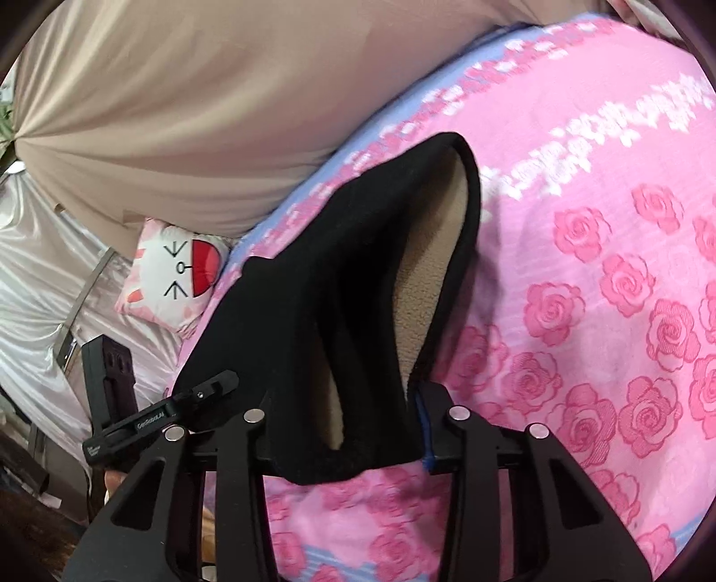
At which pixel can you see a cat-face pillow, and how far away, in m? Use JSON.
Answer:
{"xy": [180, 278], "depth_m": 0.728}

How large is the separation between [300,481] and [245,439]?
0.79 inches

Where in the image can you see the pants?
[313, 290]

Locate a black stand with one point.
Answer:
[112,381]

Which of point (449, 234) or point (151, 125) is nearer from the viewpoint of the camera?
point (449, 234)

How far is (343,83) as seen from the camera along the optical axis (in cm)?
35.2

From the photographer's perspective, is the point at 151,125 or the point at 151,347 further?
the point at 151,347

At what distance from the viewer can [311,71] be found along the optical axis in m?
0.325

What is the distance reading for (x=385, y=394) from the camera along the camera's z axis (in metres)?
0.095

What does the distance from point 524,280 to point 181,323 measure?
901mm

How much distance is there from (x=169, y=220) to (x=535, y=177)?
94.2 centimetres

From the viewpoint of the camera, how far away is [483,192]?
0.593 ft

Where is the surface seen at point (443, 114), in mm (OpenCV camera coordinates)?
(118, -234, 302)

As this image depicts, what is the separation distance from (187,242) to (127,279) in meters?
0.281

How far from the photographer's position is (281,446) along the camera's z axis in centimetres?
6.8

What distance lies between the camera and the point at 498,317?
5.05 inches

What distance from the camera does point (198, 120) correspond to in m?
0.384

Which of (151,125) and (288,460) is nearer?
(288,460)

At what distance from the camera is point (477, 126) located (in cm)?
23.1

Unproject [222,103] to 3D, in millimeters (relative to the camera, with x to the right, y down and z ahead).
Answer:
(-234, -328, 361)
